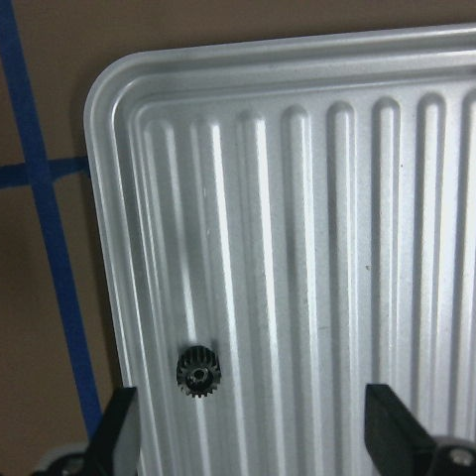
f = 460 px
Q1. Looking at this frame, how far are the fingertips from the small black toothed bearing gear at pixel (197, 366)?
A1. roughly 6.4 cm

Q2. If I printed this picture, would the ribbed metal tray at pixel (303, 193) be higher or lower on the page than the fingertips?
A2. higher

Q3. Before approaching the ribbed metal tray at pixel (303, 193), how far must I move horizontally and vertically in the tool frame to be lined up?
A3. 2.8 cm to the right, 7.2 cm up

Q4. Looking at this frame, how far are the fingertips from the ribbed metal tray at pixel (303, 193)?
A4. roughly 9.8 cm

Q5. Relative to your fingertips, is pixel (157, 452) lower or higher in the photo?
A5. lower

